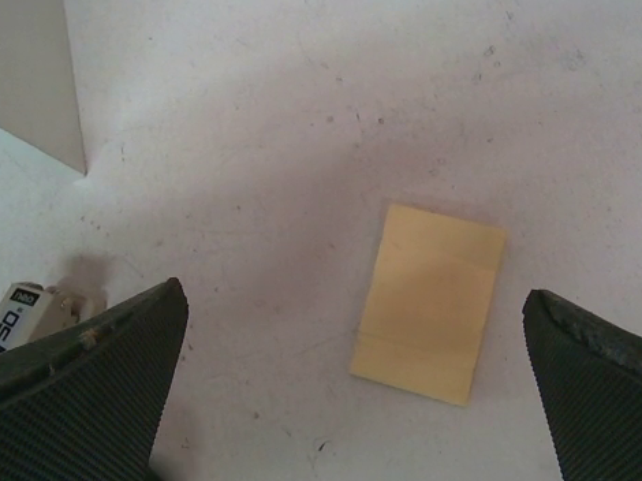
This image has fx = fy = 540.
### Determine whether the yellow sticky note at (x=430, y=301) is positioned at a distance of less than 100 millimetres from the camera.
1. Yes 2. No
2. No

### Which of the two, the spot at pixel (x=94, y=410) or the spot at pixel (x=36, y=23), is further from the camera?
1. the spot at pixel (x=36, y=23) 2. the spot at pixel (x=94, y=410)
1. the spot at pixel (x=36, y=23)

### Quick one: depth of the spot at pixel (x=471, y=30)?
1. 261 millimetres 2. 503 millimetres
1. 261 millimetres

### Quick one: the spot at pixel (x=43, y=22) nearer the lens than the spot at pixel (x=21, y=310)?
1. Yes 2. No
2. No

### Guess how far the spot at pixel (x=159, y=12) is from the lens.
1. 313 millimetres 2. 455 millimetres 3. 215 millimetres 4. 663 millimetres
1. 313 millimetres

### Depth to the spot at pixel (x=15, y=227), please.
1. 627 millimetres 2. 300 millimetres
2. 300 millimetres

### If I drew a straight line from the yellow sticky note at (x=430, y=301) to the spot at pixel (x=159, y=12), how long would it be?
1. 903 millimetres 2. 451 millimetres 3. 1808 millimetres 4. 225 millimetres
4. 225 millimetres

